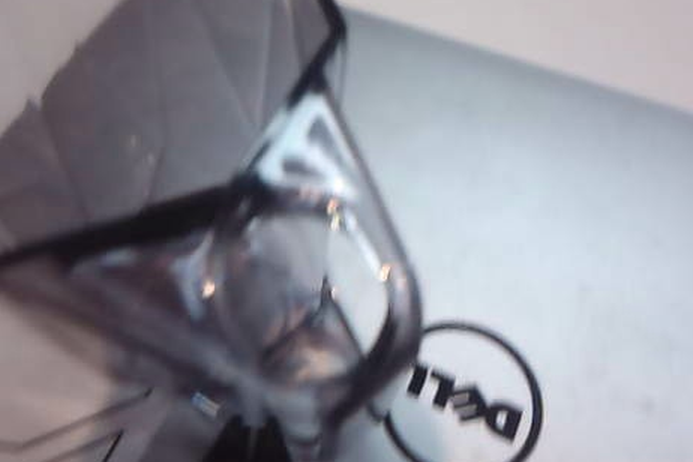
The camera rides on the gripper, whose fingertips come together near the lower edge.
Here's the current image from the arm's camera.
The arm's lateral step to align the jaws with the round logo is 4.4 cm right.
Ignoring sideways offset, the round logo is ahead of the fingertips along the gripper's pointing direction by 5.2 cm.
